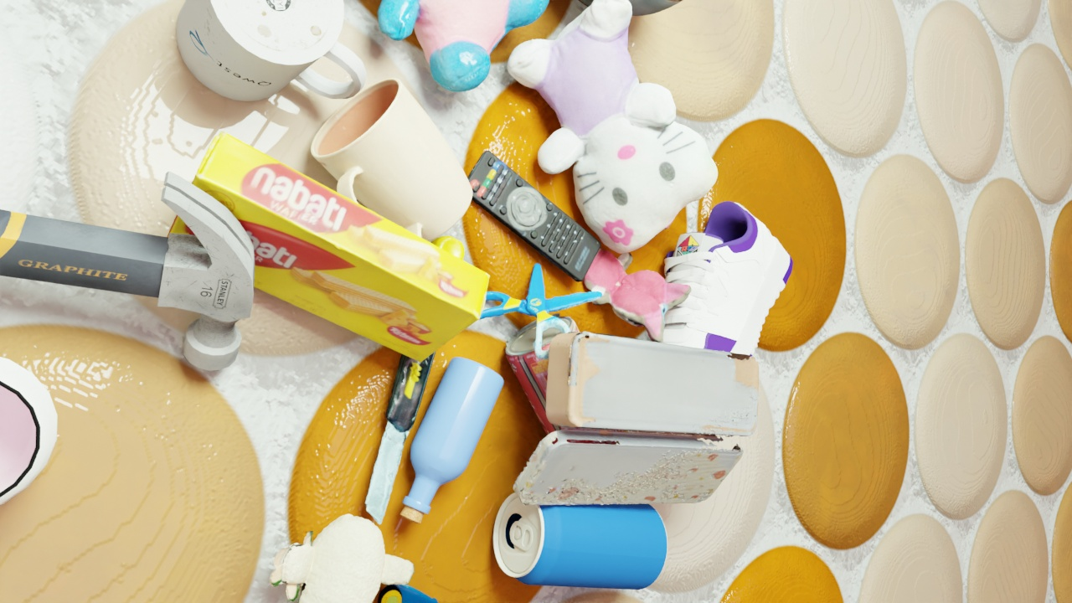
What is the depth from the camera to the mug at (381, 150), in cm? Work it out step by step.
Edge pixels: (347, 102), (445, 233)
Real size across the line of sight: about 12.1 cm
Size in the image = sqrt((445 - 347)^2 + (233 - 102)^2) = 164 px
Focal length: about 770 px
Distance = focal length * real size / size in the image = 770 * 12.1 / 164 = 56.8 cm
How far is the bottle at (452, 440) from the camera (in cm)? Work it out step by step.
Edge pixels: (479, 362), (410, 520)
Real size across the line of sight: about 13.7 cm
Size in the image = sqrt((479 - 410)^2 + (520 - 362)^2) = 172 px
Distance = focal length * real size / size in the image = 770 * 13.7 / 172 = 61.3 cm
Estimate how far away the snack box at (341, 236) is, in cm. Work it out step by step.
Edge pixels: (192, 181), (479, 315)
Real size across the line of sight: about 21.7 cm
Size in the image = sqrt((479 - 192)^2 + (315 - 181)^2) = 317 px
Distance = focal length * real size / size in the image = 770 * 21.7 / 317 = 52.7 cm
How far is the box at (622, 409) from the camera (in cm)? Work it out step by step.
Edge pixels: (546, 415), (758, 415)
Real size across the line of sight: about 17.7 cm
Size in the image = 758 - 546 = 212 px
Distance = focal length * real size / size in the image = 770 * 17.7 / 212 = 64.3 cm
